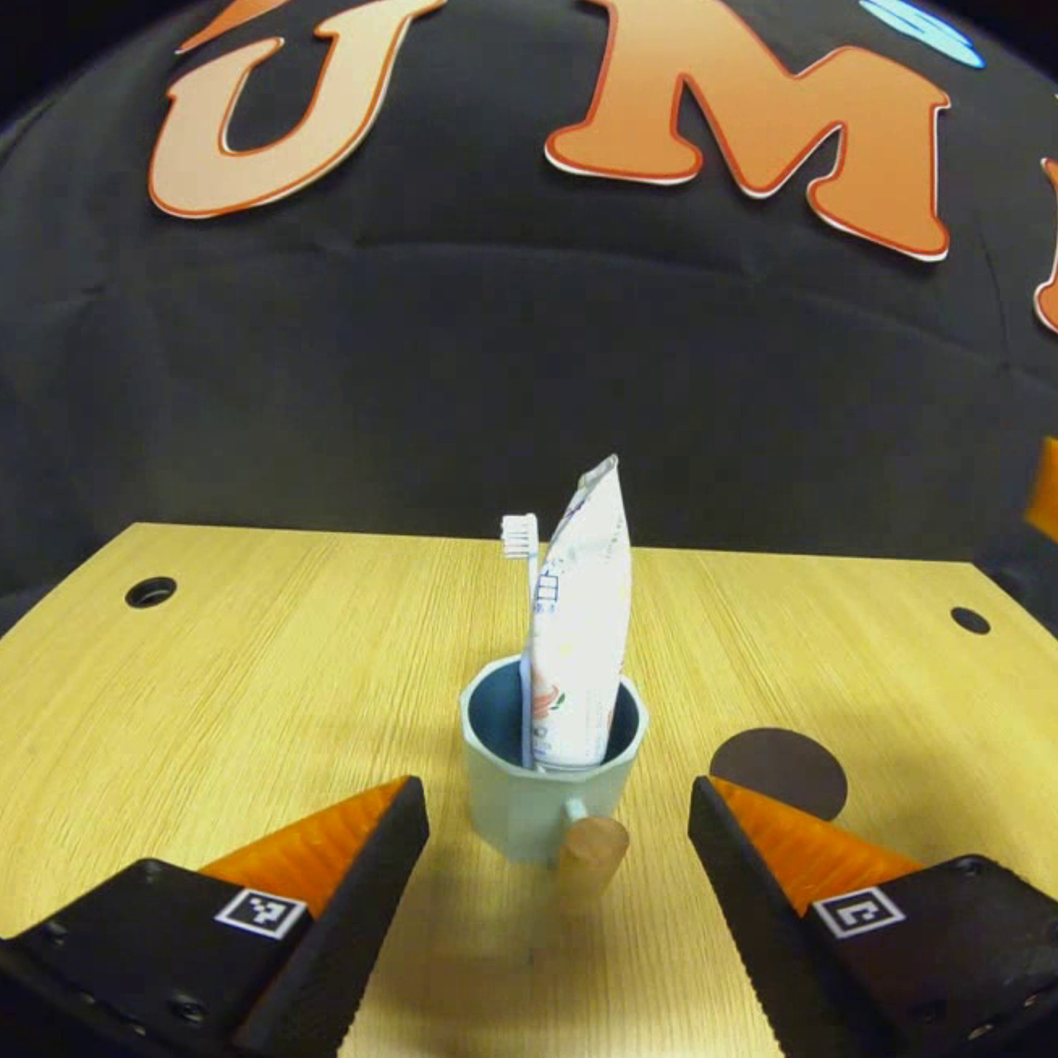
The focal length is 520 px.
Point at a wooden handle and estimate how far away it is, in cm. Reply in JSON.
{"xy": [599, 840], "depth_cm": 14.8}
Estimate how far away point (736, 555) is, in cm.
55.7
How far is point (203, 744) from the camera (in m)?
0.268
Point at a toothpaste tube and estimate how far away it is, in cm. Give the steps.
Location: (584, 576)
Opposite edges: (534, 605), (628, 621)
Span in pixels = √((628 − 534)² + (621 − 605)²) = 95 px
Real span ≈ 3.7 cm
Distance = focal length × real span ÷ span in pixels = 520 × 3.7 ÷ 95 = 20.3 cm
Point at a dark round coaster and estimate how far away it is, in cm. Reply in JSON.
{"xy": [778, 762], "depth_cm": 29.6}
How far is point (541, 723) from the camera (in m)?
0.200
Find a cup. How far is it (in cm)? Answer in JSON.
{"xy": [534, 803], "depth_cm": 18.7}
